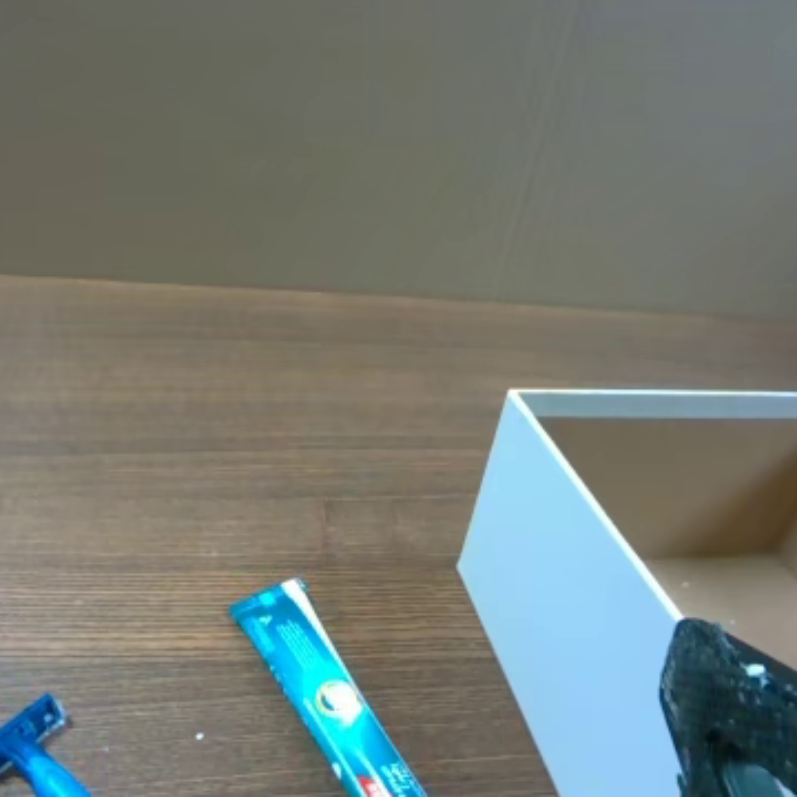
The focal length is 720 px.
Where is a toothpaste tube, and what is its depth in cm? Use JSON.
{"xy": [280, 620], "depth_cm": 29.9}
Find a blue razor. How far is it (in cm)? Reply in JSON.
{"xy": [7, 751], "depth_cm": 23.7}
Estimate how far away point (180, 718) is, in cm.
26.7
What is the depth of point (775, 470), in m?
0.35
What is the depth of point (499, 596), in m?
0.30
